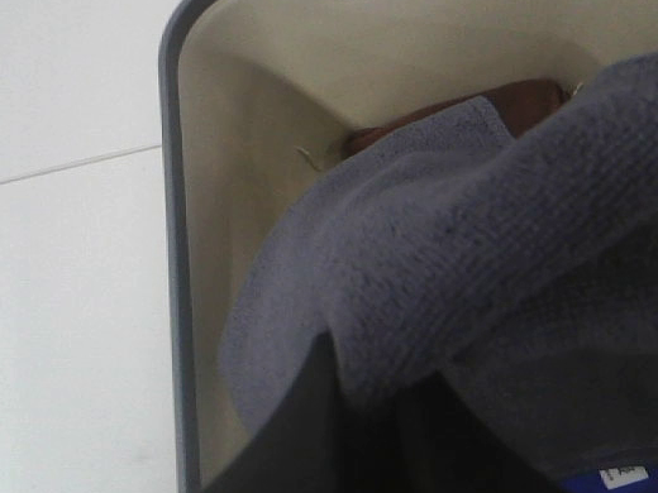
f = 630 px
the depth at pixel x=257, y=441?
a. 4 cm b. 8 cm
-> b.
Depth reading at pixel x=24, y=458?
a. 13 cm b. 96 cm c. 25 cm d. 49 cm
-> d.
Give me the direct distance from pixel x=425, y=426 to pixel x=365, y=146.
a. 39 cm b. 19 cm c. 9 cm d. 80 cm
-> a.
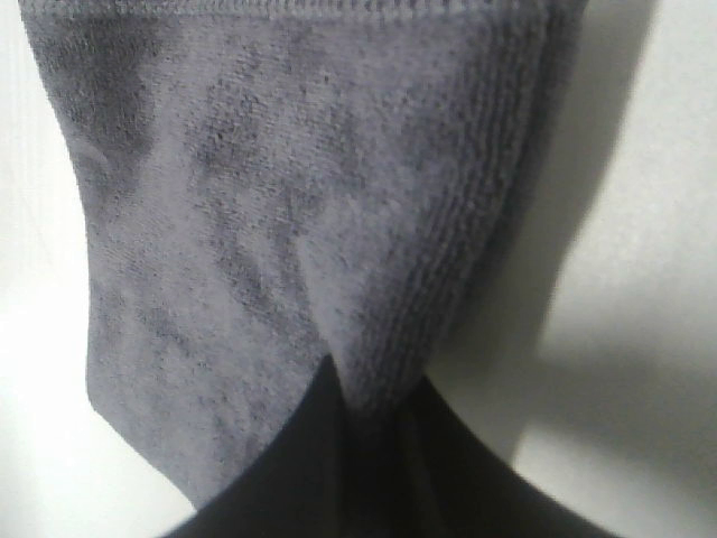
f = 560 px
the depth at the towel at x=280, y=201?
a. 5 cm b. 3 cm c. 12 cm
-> c.
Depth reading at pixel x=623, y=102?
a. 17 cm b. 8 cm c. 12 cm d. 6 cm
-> b.
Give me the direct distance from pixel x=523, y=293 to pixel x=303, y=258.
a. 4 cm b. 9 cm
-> a.
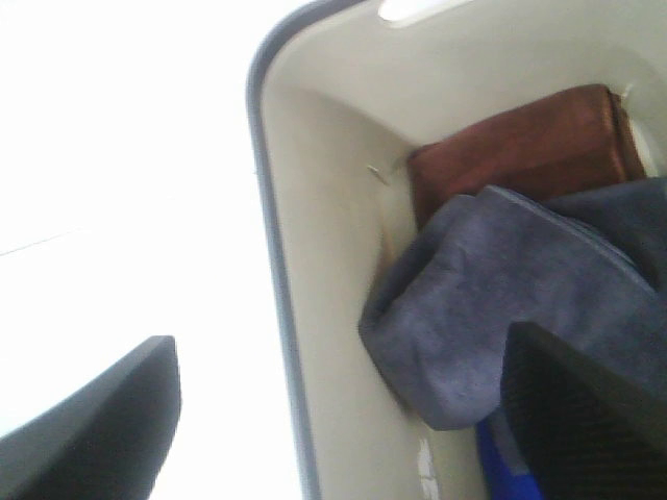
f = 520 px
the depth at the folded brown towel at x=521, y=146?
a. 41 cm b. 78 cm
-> a.
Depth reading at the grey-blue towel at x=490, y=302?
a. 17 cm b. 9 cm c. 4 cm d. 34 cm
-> d.
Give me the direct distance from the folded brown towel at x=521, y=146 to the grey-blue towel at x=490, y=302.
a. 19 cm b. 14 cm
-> b.
